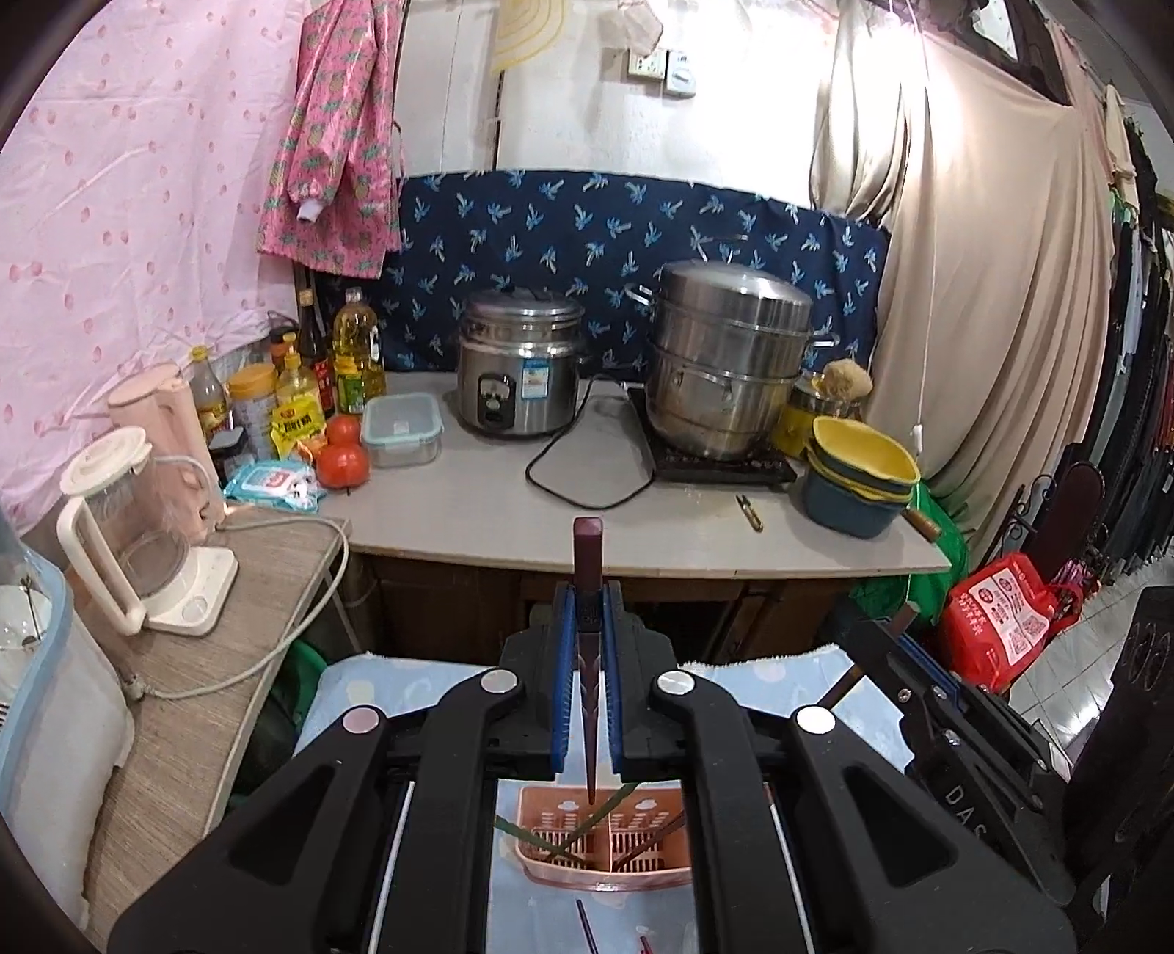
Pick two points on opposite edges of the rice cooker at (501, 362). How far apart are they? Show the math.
Real span ~ 22.9 cm
Opposite edges: (457, 360), (578, 367)
Apparent span = sqrt((578 - 457)**2 + (367 - 360)**2) = 121 px
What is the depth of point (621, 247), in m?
0.917
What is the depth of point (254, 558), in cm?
48.8
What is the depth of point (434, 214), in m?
0.863
